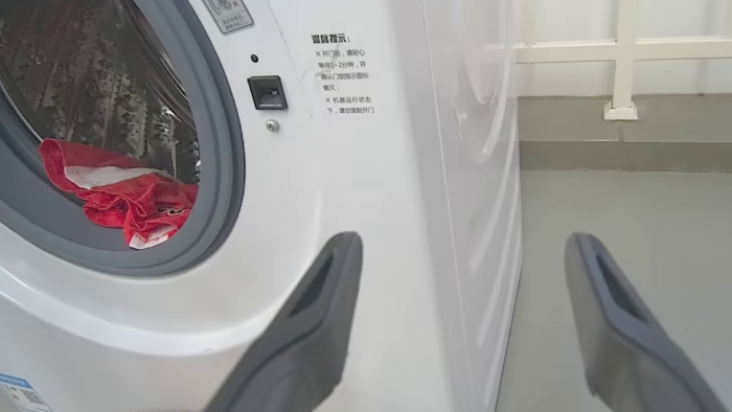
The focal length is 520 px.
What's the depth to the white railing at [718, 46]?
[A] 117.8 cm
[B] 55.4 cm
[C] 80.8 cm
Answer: C
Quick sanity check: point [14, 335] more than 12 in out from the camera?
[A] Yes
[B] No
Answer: A
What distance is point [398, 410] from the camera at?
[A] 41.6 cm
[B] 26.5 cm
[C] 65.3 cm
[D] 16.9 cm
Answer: A
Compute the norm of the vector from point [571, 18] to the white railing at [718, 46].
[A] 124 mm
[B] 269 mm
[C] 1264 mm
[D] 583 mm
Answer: B
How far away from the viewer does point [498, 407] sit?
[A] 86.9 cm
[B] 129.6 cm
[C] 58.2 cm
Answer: C
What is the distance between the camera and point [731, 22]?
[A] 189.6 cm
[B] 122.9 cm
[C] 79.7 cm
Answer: C
